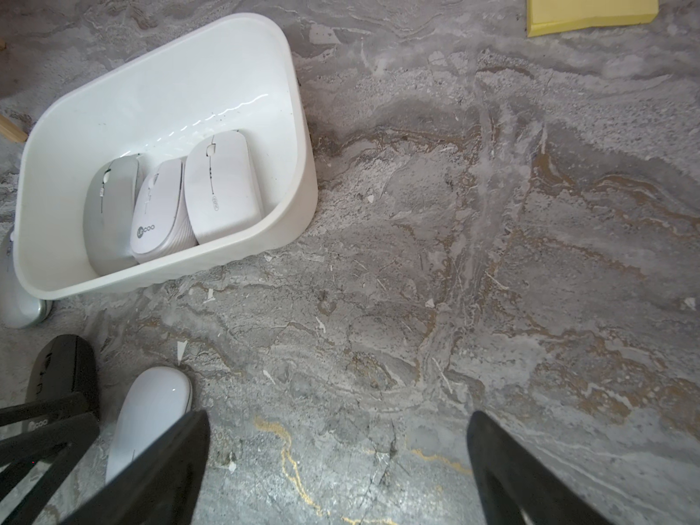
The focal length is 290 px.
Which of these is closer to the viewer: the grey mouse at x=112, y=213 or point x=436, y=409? Weighing the grey mouse at x=112, y=213 against point x=436, y=409 for camera distance, the nearer is point x=436, y=409.
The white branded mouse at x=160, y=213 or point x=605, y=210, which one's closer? Between point x=605, y=210 and the white branded mouse at x=160, y=213, the one more in the foreground is point x=605, y=210.
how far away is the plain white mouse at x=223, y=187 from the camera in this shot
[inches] The z-distance from the camera to the plain white mouse at x=223, y=187 is 8.9 inches.
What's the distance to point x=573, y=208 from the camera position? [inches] Relative to the camera, point x=573, y=208 sits at a depth of 8.0 inches.
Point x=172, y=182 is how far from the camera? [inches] The z-distance from the camera to point x=172, y=182 is 9.6 inches.
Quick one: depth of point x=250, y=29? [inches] From the lens, point x=250, y=29 is about 8.4 inches away.
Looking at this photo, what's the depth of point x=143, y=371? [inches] Point x=143, y=371 appears at a camera distance of 9.3 inches.
